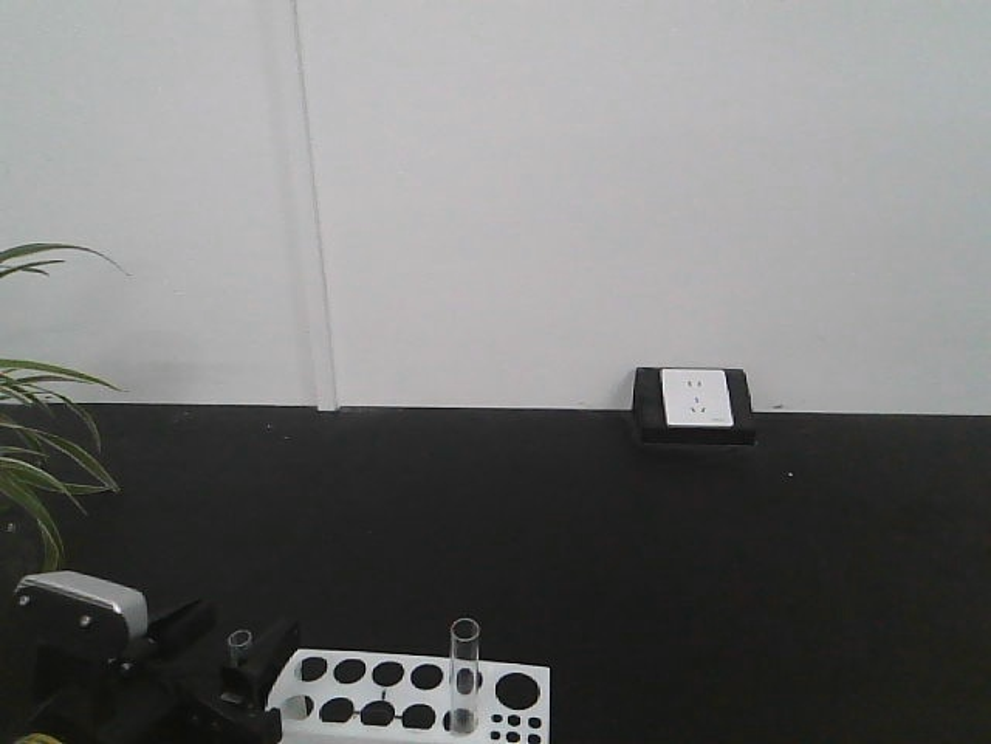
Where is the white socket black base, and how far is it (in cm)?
(706, 406), 99.6 cm
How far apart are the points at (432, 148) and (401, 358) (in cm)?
29.0
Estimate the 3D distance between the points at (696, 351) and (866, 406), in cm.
26.4
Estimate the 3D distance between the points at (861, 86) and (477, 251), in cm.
49.8
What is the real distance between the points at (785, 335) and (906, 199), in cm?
22.1
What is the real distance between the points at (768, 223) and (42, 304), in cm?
97.8
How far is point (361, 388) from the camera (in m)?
1.080
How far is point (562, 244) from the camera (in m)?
0.984
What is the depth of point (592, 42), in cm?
88.7
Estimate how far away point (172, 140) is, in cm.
95.0
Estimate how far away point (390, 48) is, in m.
0.895
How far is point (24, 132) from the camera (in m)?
0.940
